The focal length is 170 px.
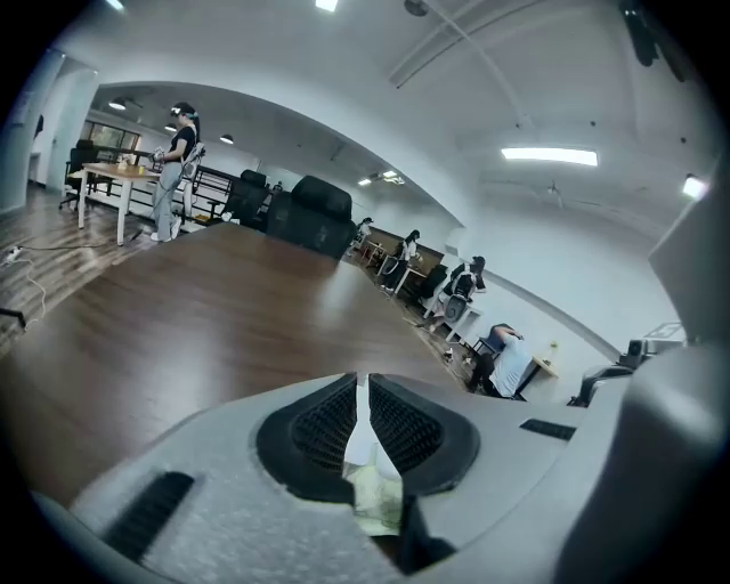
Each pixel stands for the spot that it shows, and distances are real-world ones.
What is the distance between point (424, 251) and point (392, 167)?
2.54m

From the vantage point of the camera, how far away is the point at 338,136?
205.1cm

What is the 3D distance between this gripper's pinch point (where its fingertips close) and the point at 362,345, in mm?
275

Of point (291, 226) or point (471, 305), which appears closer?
point (291, 226)

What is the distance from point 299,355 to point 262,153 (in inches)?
244.19

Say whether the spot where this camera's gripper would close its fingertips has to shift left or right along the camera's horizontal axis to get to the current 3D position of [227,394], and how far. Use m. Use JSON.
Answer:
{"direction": "left", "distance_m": 0.167}

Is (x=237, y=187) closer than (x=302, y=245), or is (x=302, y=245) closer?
(x=302, y=245)

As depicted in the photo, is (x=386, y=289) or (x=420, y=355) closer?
(x=420, y=355)

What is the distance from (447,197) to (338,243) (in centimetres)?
294.8

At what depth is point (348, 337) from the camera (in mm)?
380

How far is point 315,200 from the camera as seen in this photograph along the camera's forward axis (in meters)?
0.88

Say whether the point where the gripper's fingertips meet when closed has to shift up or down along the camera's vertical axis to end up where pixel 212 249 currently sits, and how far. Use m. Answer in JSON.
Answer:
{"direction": "up", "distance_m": 0.172}

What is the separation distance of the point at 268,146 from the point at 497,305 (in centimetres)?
700.5

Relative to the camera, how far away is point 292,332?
0.31 metres

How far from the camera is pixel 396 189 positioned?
480.4 cm

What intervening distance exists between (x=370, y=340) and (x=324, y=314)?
0.13 meters

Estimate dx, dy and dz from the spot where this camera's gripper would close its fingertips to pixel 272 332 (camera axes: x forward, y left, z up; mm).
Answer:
(169, 172, -26)

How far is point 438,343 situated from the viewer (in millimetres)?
2530

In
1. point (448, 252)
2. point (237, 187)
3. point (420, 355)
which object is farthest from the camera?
point (448, 252)

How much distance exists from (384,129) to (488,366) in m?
3.49

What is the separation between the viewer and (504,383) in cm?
129.7

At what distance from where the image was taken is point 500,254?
2.70 metres

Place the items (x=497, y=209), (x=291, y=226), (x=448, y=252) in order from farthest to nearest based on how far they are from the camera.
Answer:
1. (x=448, y=252)
2. (x=497, y=209)
3. (x=291, y=226)

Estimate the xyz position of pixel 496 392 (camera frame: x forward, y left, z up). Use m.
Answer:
(1.341, -1.355, -1.078)

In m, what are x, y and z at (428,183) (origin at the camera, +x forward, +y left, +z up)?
(2.657, -1.125, 1.859)

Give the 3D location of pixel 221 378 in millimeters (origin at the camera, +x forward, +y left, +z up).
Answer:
(161, 176, -111)

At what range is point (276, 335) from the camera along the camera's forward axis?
278 mm
